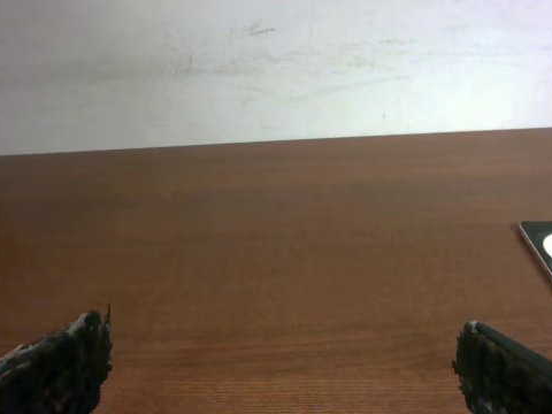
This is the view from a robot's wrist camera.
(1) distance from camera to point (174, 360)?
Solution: Depth: 11.5 inches.
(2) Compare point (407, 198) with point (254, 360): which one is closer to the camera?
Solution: Point (254, 360), I think.
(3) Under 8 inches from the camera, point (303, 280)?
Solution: no
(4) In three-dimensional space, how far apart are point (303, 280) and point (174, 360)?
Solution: 5.2 inches or so.
